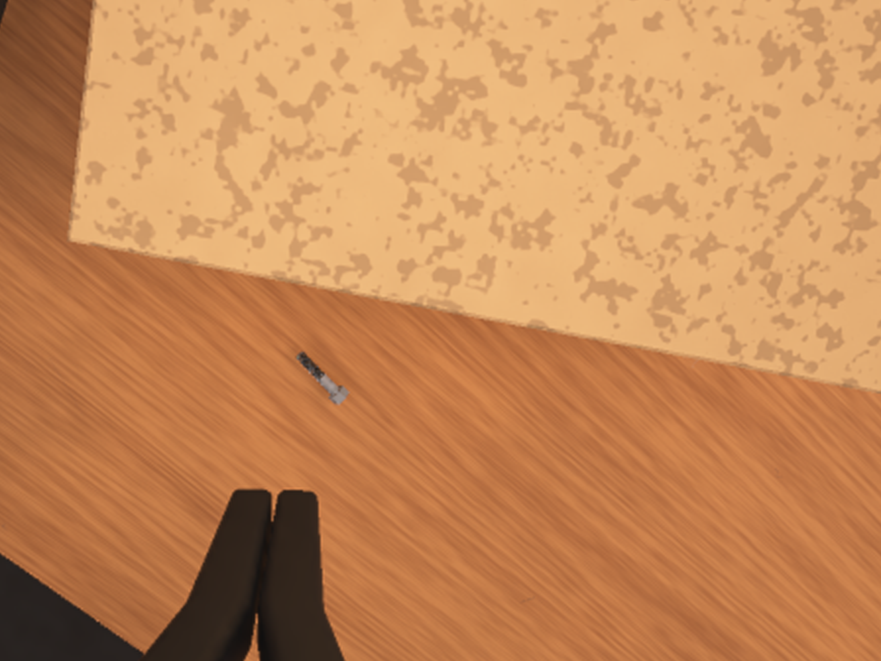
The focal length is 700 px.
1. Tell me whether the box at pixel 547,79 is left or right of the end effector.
right
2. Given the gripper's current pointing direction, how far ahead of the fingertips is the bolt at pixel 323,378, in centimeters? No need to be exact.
7 centimeters
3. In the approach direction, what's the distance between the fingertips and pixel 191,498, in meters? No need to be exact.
0.08 meters
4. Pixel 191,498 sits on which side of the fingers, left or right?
left
